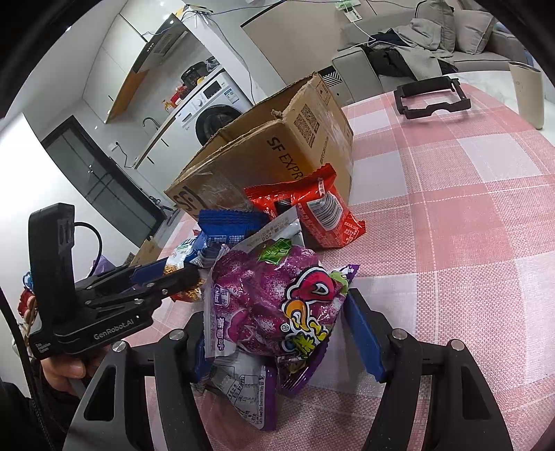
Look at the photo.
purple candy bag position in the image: x=274, y=302
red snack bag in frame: Yep.
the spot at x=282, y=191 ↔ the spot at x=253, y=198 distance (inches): 0.9
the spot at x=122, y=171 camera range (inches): 83.1
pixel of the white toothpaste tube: Not in view.
